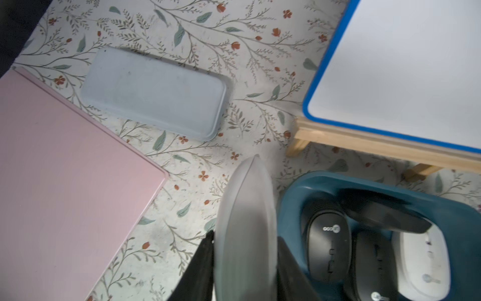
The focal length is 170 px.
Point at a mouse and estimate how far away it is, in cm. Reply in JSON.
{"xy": [371, 281], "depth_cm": 20.7}
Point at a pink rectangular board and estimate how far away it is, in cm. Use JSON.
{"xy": [81, 185], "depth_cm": 24.7}
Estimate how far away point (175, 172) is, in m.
0.25
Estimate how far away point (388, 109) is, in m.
0.16
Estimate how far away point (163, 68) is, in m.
0.25
